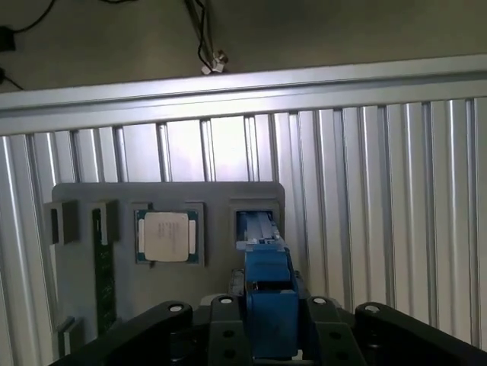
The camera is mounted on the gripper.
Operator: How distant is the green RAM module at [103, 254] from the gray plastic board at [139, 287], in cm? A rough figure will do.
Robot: The actual distance between the gray plastic board at [139, 287] and the green RAM module at [103, 254] is close to 4 cm.
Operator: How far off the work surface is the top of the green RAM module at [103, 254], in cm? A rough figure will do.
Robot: The top of the green RAM module at [103, 254] is 2 cm above the work surface.
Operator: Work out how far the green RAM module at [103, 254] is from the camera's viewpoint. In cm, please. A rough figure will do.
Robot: The green RAM module at [103, 254] is at a depth of 25 cm.
